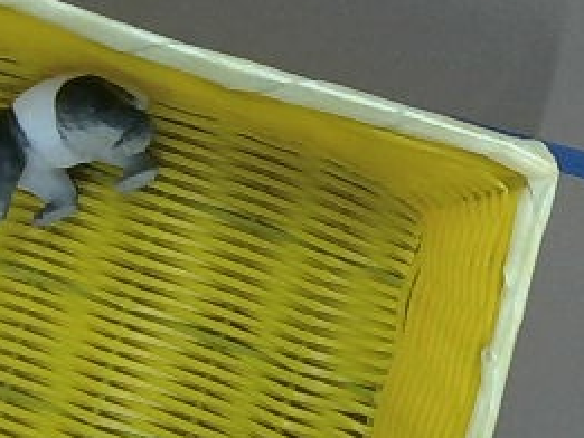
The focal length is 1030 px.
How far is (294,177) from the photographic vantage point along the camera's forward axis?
15.42 inches

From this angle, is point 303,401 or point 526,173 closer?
point 526,173

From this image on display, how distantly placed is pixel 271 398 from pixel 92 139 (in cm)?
11.6

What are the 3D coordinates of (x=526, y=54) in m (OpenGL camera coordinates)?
(0.089, 0.062, -0.382)

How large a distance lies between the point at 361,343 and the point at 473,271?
2.68 inches

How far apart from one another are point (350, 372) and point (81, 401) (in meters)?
0.102

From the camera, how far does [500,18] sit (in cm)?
38.2

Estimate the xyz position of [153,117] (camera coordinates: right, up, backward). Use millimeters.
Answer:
(-52, 39, -399)

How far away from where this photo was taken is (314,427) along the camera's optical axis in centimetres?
39.6

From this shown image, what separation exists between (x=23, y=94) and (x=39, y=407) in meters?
0.119

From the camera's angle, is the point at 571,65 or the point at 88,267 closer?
the point at 571,65

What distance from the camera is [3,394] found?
1.364 feet

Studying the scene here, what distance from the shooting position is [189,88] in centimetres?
35.1

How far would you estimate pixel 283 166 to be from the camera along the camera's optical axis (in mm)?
392

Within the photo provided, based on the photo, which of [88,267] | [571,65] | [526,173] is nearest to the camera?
[526,173]

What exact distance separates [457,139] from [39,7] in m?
0.139

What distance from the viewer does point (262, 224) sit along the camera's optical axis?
39.5 centimetres

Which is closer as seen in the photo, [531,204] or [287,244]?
[531,204]

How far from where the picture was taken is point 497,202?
329 millimetres

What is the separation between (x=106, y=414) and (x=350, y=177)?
129 mm

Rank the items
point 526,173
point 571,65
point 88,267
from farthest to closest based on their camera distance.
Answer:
1. point 88,267
2. point 571,65
3. point 526,173

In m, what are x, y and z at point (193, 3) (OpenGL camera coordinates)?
(-0.038, 0.083, -0.401)

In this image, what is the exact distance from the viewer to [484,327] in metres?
0.326
